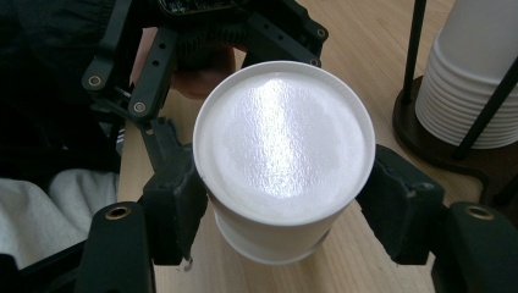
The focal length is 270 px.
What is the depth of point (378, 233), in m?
0.086
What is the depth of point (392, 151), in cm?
9.2
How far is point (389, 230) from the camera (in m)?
0.080
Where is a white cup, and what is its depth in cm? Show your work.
Location: (285, 142)
Opposite edges: (204, 104), (344, 206)
Size in pixels = √((344 - 204)² + (206 - 104)²) = 173 px
True size ≈ 5.5 cm
Distance = focal length · true size / size in pixels = 270 · 5.5 / 173 = 8.6 cm
